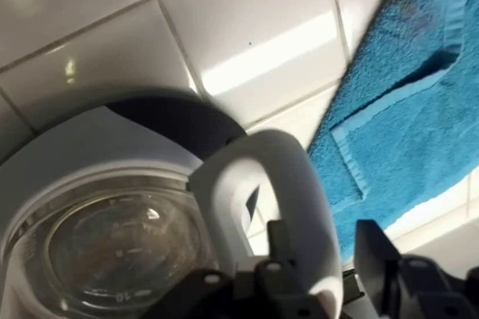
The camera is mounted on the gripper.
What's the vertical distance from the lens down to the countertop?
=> The camera is at 276 mm.
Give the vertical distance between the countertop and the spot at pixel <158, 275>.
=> It's 58 mm up.
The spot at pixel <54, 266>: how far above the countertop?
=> Its height is 57 mm.
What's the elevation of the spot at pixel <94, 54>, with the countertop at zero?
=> Its height is 0 mm.
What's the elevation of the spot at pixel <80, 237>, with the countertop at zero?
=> Its height is 53 mm.
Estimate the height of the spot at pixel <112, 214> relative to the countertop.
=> It's 53 mm up.
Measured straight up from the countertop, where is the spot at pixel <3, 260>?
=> Its height is 63 mm.
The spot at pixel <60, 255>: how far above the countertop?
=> It's 55 mm up.
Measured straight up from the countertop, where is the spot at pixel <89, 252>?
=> It's 54 mm up.
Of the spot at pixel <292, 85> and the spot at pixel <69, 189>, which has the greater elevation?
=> The spot at pixel <69, 189> is higher.
